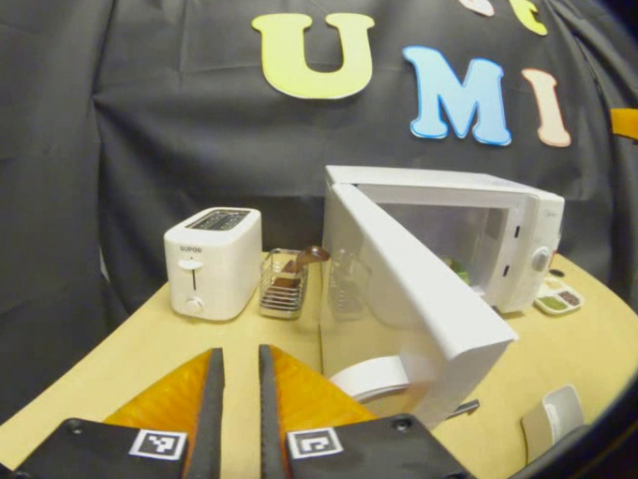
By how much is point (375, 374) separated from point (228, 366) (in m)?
0.32

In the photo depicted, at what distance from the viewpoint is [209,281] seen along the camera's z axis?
18.01 inches

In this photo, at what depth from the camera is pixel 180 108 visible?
26.40 inches

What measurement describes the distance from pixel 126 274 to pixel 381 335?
3.102ft

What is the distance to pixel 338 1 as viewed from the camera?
0.64 m

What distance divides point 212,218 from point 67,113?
1.910 ft

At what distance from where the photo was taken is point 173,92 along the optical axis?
2.150 ft

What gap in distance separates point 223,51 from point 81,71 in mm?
446

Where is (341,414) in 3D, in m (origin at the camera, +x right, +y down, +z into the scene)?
(0.012, 0.066, 0.084)

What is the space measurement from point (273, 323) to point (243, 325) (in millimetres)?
52

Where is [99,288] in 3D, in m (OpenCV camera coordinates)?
(-0.665, 0.193, 0.739)

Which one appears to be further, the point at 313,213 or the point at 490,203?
the point at 313,213

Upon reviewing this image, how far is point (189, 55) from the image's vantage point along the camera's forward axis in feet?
2.09

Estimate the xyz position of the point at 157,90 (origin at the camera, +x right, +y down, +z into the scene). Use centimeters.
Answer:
(-42.5, -47.5, 64.6)

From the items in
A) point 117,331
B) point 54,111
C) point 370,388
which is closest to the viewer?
point 370,388

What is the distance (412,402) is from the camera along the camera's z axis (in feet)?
0.38

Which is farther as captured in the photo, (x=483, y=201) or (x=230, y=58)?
(x=230, y=58)

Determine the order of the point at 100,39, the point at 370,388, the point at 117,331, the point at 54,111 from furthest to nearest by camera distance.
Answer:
1. the point at 100,39
2. the point at 54,111
3. the point at 117,331
4. the point at 370,388

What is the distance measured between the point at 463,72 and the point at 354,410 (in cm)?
100.6

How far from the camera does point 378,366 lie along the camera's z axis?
0.472 ft

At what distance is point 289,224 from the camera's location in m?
0.81

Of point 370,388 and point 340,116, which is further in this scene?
point 340,116

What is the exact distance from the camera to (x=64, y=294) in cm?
59.1
